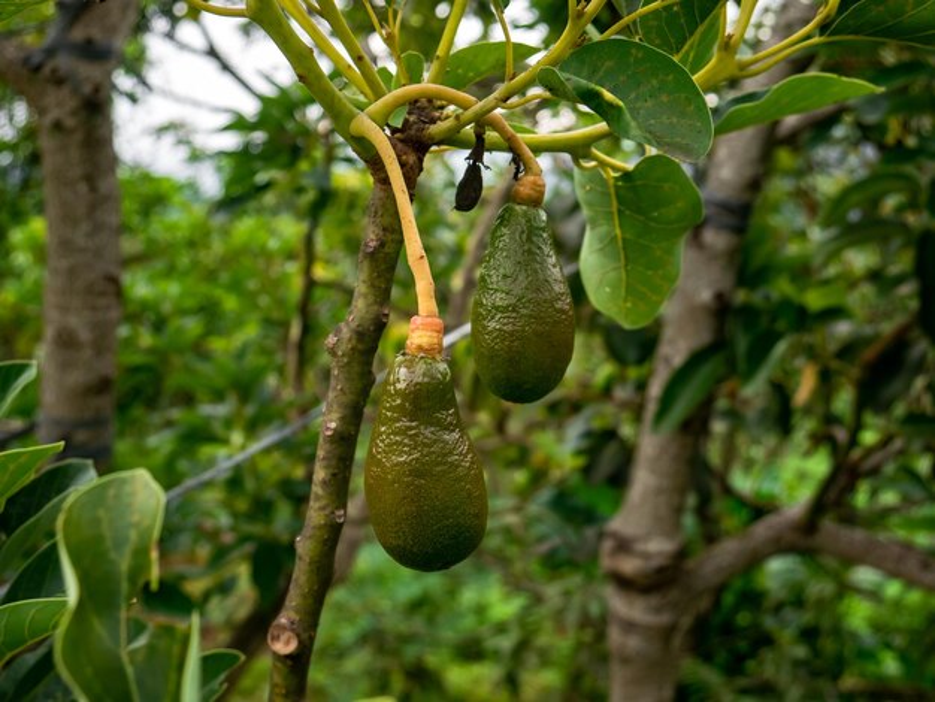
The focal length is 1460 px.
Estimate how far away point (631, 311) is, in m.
0.966
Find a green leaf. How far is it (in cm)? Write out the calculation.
Location: (637, 94)
Edges: (566, 58), (711, 133)
Size in pixels = sqrt((711 - 566)**2 + (133 - 58)**2) = 163 px
Actual size ~ 8.2 cm
Depth = focal length * actual size / size in pixels = 1460 * 8.2 / 163 = 73.4 cm
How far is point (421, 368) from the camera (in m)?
0.758
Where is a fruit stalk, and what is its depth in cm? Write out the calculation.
Location: (404, 214)
Edges: (365, 114), (436, 315)
Size in pixels = sqrt((436 - 365)**2 + (315 - 114)**2) = 213 px
Actual size ~ 10.6 cm
Depth = focal length * actual size / size in pixels = 1460 * 10.6 / 213 = 72.7 cm
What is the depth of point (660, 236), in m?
0.931
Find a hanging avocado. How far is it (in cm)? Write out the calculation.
Location: (423, 469)
Edges: (411, 354), (433, 569)
Size in pixels = sqrt((433 - 411)**2 + (569 - 354)**2) = 216 px
Actual size ~ 11.0 cm
Depth = focal length * actual size / size in pixels = 1460 * 11.0 / 216 = 74.4 cm
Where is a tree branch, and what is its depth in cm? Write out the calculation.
Location: (339, 438)
Edges: (281, 698), (402, 147)
Size in pixels = sqrt((402 - 281)**2 + (698 - 147)**2) = 564 px
Actual size ~ 28.7 cm
Depth = focal length * actual size / size in pixels = 1460 * 28.7 / 564 = 74.3 cm
